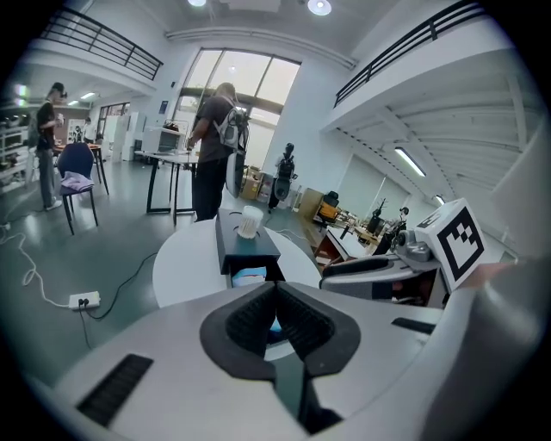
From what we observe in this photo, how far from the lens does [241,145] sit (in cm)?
113.1

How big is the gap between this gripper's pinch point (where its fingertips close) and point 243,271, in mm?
211

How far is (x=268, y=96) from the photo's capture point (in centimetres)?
308.2

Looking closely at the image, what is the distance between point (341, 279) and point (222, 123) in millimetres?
1245

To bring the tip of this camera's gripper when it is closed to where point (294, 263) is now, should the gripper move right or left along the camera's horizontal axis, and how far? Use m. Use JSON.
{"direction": "right", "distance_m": 0.062}

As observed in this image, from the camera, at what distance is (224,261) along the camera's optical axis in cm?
27.7

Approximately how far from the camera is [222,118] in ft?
2.885

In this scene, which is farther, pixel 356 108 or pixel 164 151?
pixel 356 108

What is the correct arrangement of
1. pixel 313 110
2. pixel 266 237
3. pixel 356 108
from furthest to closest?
pixel 313 110, pixel 356 108, pixel 266 237

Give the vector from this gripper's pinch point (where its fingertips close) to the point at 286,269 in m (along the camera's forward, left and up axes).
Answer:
(0.306, -0.030, -0.117)

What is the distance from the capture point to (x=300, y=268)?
44.3 centimetres

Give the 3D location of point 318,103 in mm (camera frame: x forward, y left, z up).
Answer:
(2954, -1273, 3289)

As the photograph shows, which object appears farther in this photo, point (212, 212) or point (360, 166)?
point (360, 166)

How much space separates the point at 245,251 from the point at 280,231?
1.907 meters

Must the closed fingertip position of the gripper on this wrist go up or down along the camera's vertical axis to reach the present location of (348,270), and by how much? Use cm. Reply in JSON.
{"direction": "down", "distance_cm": 2.4}

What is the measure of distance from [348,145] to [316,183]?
5.256ft

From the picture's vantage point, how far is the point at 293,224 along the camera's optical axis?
2.735 m

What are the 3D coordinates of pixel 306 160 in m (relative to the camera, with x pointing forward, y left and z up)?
(3.595, -0.941, 1.677)

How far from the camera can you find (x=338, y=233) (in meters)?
1.639

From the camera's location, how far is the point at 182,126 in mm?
3099

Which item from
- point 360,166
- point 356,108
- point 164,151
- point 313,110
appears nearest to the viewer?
point 164,151

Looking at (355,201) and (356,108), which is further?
(355,201)

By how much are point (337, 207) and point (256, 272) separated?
14.828ft

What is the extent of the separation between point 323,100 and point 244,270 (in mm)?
4636

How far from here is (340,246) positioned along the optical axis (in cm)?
136.9

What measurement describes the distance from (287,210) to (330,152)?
219.2 cm

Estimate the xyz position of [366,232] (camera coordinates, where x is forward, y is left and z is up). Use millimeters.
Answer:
(3969, -3161, -527)
